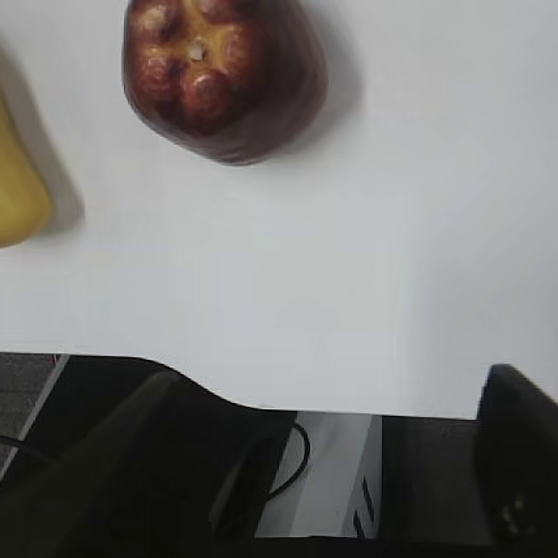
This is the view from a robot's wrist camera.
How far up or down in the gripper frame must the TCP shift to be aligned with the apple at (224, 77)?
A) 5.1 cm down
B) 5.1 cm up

B) 5.1 cm up

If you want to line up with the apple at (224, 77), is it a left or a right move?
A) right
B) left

B) left

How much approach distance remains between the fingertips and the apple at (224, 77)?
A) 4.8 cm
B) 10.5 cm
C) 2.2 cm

B) 10.5 cm

